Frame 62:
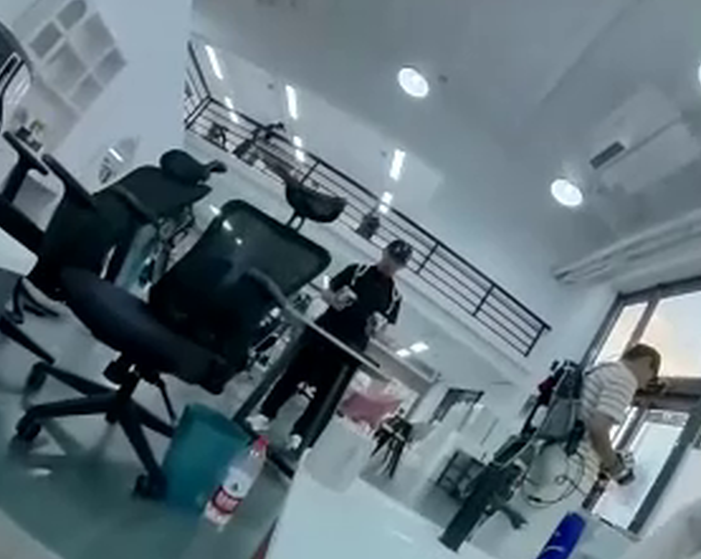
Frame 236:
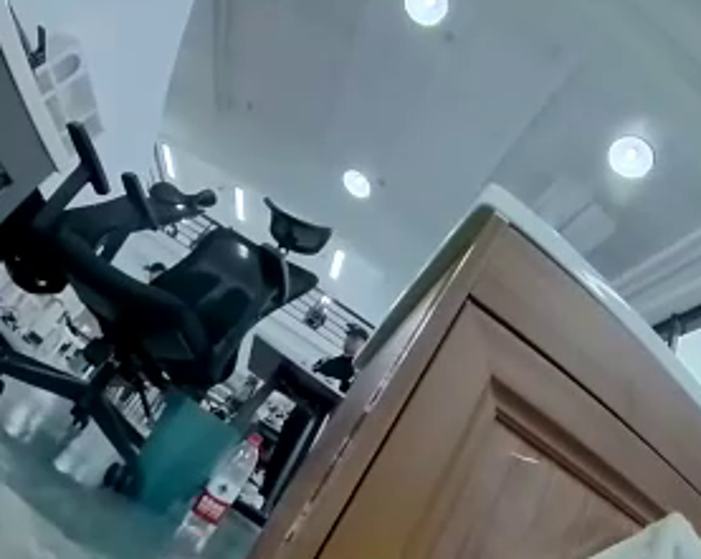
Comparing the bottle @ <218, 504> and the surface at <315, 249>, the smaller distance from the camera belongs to the bottle @ <218, 504>.
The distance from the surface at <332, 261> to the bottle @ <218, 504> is 7.44 m.
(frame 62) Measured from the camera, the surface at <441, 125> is 7.14 m away.
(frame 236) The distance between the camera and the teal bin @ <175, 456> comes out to 0.90 m.
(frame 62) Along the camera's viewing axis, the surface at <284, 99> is 7.87 m out.
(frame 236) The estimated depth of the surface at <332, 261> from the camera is 8.27 m.
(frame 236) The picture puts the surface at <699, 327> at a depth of 3.95 m.
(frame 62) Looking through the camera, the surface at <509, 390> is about 6.29 m away.
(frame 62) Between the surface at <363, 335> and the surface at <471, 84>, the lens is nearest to the surface at <363, 335>.
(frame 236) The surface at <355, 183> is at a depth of 7.23 m.
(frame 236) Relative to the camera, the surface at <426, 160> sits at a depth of 6.73 m.
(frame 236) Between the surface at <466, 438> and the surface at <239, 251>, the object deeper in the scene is the surface at <239, 251>.
